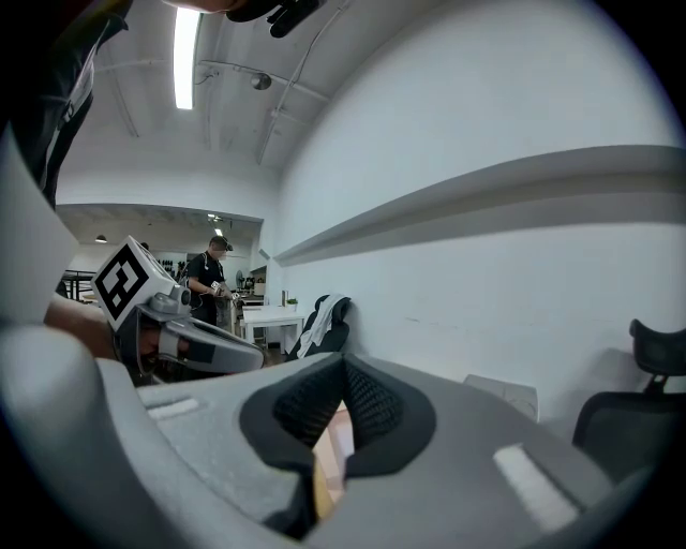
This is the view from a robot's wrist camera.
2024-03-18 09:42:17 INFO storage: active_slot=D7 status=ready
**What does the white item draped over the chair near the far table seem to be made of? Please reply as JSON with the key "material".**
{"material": "fabric"}

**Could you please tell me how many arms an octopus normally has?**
Eight arms

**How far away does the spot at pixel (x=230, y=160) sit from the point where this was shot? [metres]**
about 2.4 m

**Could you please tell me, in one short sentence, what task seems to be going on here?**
Someone seems to be handling a gripper device, but the exact task isn't clear.

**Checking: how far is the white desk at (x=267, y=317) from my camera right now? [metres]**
about 1.6 m

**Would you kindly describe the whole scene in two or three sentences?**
This is a wide-angle view inside a bright room with white walls, a long wall ledge and a lit ceiling light. A grey and black device fills the foreground, with a black-and-white square marker to the left. Farther back are a person in dark clothes, a white table and a chair, and another dark chair stands at the right.

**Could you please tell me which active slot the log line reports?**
Slot D7

